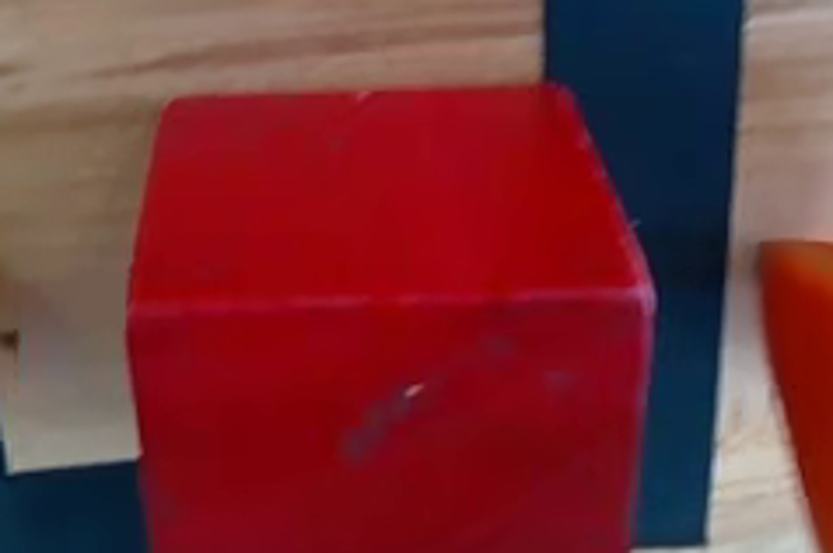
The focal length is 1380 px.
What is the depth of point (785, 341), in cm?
13.5
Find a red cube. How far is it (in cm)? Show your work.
Location: (383, 369)
Endpoints: (136, 383), (646, 367)
Size in pixels = √((646 − 136)² + (383 − 367)²) = 510 px
Physical size ≈ 3.9 cm
Depth = focal length × physical size / size in pixels = 1380 × 3.9 / 510 = 10.6 cm
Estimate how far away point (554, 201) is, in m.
0.114
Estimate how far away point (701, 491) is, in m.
0.162
